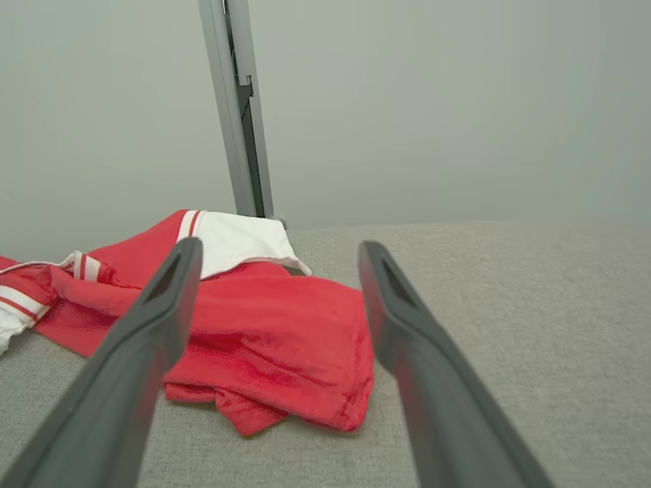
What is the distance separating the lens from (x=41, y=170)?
0.693 metres

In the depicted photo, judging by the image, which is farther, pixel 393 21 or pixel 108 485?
pixel 393 21

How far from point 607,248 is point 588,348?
149 millimetres

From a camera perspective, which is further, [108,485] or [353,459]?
[353,459]

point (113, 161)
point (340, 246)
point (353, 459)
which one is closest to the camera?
point (353, 459)

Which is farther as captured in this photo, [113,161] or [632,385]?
[113,161]

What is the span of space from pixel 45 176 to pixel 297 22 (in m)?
0.541

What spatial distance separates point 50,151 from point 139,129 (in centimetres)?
18.2

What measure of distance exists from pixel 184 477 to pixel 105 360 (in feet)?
0.523

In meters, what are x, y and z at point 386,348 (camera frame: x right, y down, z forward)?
(0.013, 0.022, 0.088)

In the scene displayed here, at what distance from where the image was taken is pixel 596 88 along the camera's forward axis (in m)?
0.637

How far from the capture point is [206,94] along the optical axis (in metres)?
0.641

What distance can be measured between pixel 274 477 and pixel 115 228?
0.695 meters

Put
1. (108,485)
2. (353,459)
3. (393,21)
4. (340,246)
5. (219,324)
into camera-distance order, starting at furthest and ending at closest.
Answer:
(393,21)
(340,246)
(219,324)
(353,459)
(108,485)

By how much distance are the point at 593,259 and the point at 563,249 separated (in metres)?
0.024

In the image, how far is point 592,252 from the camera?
1.194ft

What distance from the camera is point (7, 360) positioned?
0.265 m

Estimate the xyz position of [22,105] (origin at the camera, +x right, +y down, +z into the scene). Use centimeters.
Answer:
(-53.3, -24.5, 63.8)

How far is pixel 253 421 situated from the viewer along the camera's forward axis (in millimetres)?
207

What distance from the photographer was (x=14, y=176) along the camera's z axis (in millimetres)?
698

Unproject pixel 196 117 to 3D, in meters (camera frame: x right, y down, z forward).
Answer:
(-0.220, -0.217, 0.657)

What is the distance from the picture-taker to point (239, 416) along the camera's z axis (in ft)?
0.677

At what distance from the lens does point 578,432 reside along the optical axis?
0.693ft
